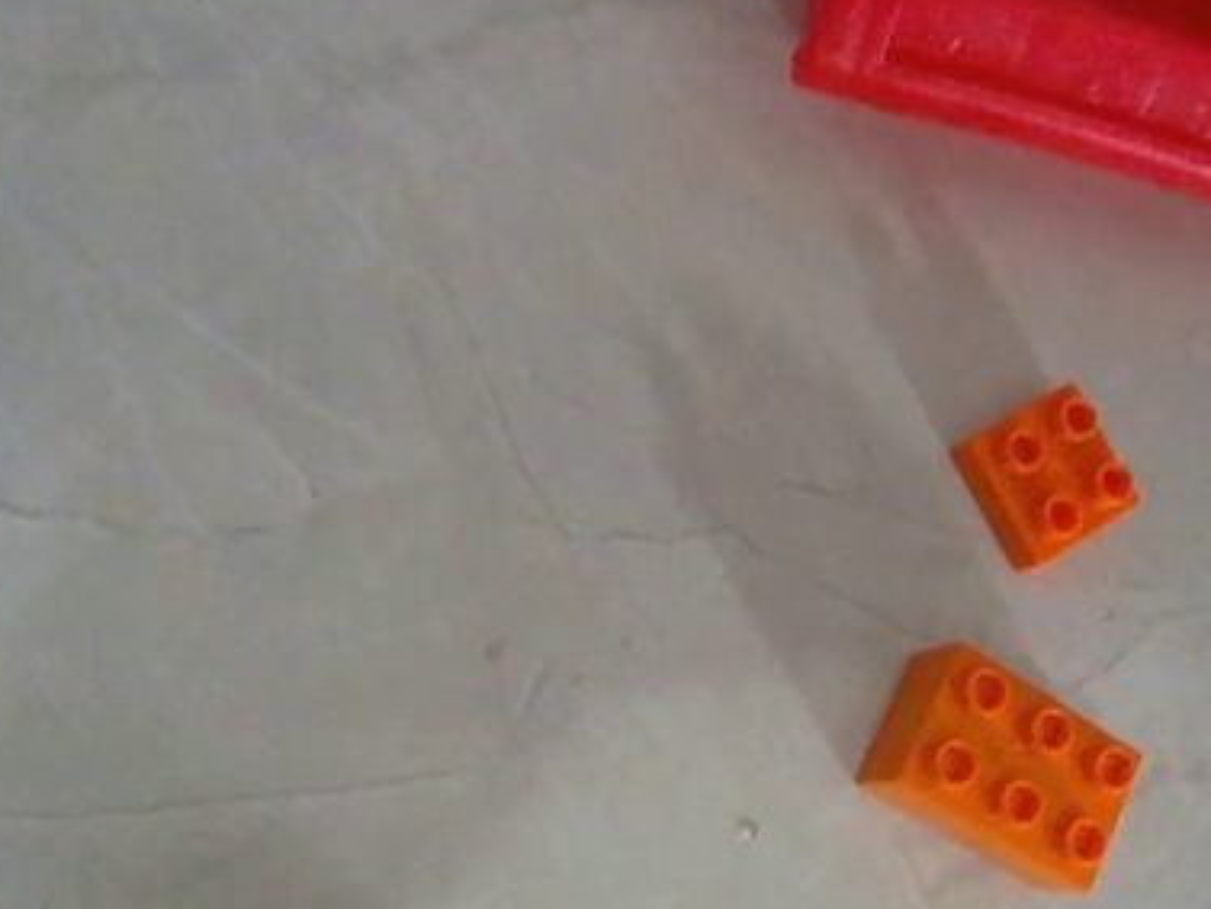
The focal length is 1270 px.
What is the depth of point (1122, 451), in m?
0.291
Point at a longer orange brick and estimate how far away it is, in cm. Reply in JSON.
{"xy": [1007, 769], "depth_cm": 24.8}
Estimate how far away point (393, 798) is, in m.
0.232
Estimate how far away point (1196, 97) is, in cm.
24.8
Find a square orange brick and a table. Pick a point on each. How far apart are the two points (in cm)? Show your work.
Square orange brick: at (1048, 470), depth ≈ 27.3 cm
Table: at (126, 499), depth ≈ 22.6 cm
Gap in the image plane ≈ 18.1 cm
Depth gap = 27.3 − 22.6 = 4.7 cm
Total distance = √(gap in the image plane² + depth gap²) = √(18.1² + 4.7²) = 18.7 cm
